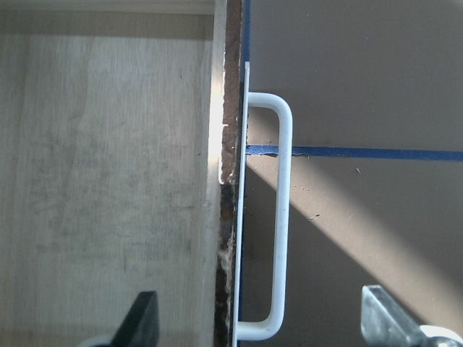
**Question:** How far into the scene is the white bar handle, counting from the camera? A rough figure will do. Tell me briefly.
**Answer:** 22 centimetres.

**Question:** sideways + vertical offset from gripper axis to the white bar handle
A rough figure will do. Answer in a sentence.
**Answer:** Slide 0 centimetres to the left and 5 centimetres down.

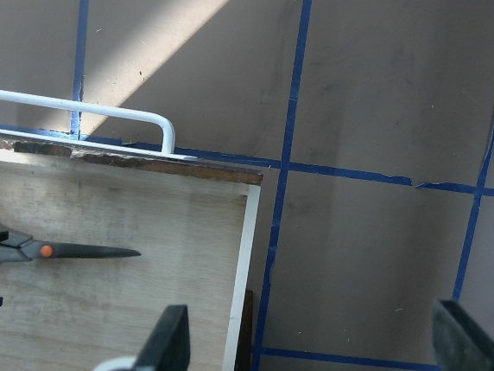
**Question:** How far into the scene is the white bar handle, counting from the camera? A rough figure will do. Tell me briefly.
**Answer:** 31 centimetres.

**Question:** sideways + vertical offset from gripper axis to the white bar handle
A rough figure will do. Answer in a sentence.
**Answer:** Slide 22 centimetres to the left and 9 centimetres up.

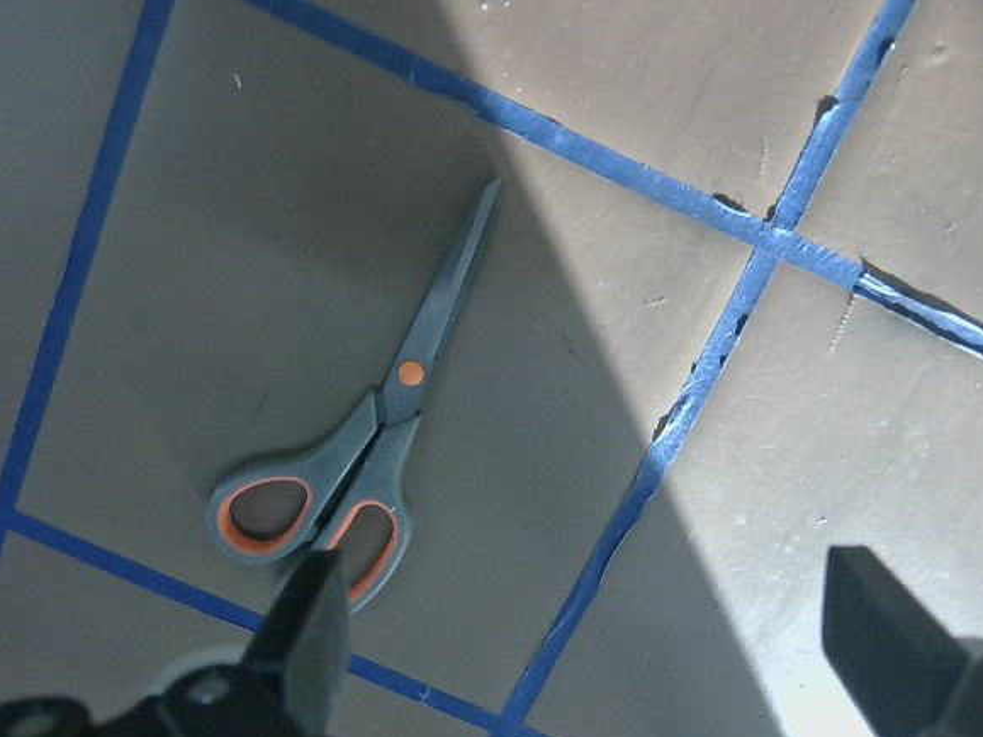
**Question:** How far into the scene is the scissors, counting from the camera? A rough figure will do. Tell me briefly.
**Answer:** 32 centimetres.

